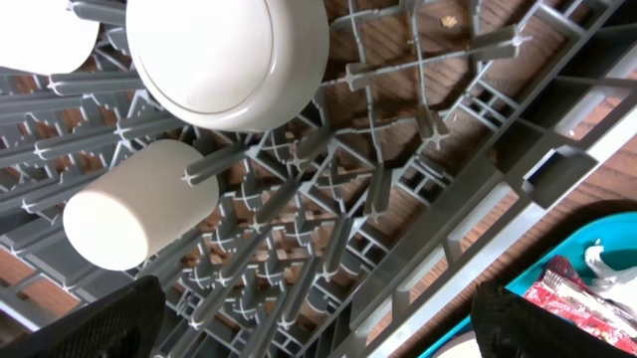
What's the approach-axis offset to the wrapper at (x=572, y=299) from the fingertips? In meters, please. around 0.102 meters
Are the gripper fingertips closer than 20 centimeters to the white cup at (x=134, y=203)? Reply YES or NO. YES
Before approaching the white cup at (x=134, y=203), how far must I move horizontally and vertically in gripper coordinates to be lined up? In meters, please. 0.113 meters to the left / 0.027 meters down
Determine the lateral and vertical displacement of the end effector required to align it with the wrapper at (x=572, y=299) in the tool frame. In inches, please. 7.3 inches to the right / 4.3 inches down
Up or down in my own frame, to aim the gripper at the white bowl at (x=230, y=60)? up
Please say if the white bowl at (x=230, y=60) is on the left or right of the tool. left
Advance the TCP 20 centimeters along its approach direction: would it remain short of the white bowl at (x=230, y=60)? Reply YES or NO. NO
